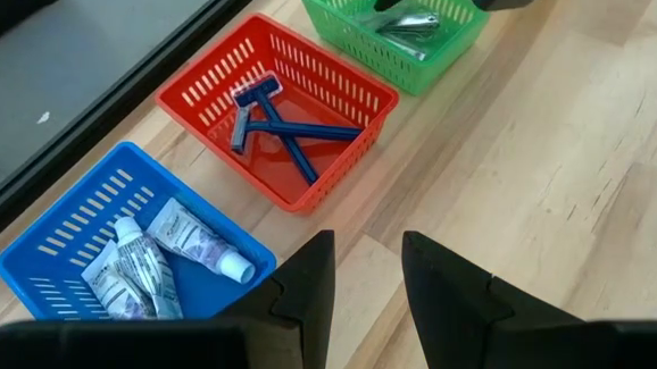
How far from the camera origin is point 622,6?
0.333 metres

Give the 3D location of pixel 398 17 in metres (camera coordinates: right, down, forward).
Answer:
(0.066, -0.157, 0.344)

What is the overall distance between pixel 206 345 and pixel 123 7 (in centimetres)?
220.1

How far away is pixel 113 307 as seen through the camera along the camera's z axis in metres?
0.253

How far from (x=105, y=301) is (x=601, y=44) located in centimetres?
45.2

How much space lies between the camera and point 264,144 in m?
0.312

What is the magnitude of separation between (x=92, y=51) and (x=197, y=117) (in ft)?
5.802

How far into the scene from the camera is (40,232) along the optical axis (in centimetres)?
24.7

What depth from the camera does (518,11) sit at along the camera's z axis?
34.6 cm

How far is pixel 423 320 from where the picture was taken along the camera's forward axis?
8.7 cm

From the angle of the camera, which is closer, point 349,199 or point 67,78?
point 349,199

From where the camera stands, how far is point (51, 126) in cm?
152.8

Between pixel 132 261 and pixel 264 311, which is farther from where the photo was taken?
pixel 132 261

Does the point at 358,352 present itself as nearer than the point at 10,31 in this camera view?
Yes

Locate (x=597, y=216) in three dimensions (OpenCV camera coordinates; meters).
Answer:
(0.192, 0.023, 0.256)

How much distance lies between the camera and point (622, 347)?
3.4 centimetres

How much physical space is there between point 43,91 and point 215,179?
1.787m

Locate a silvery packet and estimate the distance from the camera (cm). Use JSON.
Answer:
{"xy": [408, 26], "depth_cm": 33.9}
